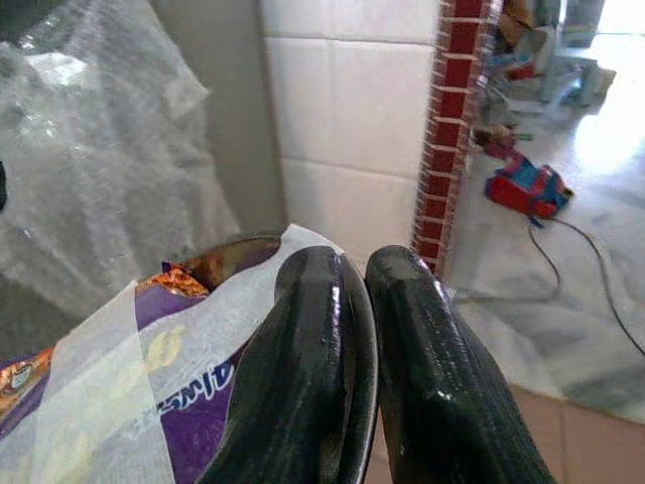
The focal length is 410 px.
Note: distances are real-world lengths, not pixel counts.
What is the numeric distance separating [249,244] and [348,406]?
0.310ft

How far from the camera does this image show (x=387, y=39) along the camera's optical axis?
60.4 centimetres

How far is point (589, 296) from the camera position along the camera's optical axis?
1104mm

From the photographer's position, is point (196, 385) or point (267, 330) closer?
point (267, 330)

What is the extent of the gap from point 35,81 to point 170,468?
29.5cm

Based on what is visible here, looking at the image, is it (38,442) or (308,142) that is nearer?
(38,442)

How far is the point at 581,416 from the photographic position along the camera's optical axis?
85.9 cm

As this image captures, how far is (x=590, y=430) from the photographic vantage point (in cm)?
84.3

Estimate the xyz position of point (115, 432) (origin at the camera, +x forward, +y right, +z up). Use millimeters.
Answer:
(107, -54, -51)

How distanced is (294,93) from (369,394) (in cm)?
68.7

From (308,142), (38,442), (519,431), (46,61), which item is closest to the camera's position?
(519,431)

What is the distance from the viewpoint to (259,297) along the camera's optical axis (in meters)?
0.13

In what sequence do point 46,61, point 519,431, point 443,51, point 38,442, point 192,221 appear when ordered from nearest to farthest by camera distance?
point 519,431
point 38,442
point 46,61
point 192,221
point 443,51

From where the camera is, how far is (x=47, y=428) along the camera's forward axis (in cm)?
12.1

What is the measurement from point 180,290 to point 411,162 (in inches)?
23.92

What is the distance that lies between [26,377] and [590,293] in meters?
1.28

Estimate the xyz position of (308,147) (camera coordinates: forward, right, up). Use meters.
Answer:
(0.758, -0.025, 0.164)

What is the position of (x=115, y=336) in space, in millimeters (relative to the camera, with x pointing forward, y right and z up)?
(142, -72, -35)

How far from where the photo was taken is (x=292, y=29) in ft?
2.10

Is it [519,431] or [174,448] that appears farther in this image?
[174,448]

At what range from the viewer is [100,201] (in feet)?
1.03

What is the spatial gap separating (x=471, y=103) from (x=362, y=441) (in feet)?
2.10

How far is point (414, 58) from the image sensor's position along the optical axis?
60.8 cm
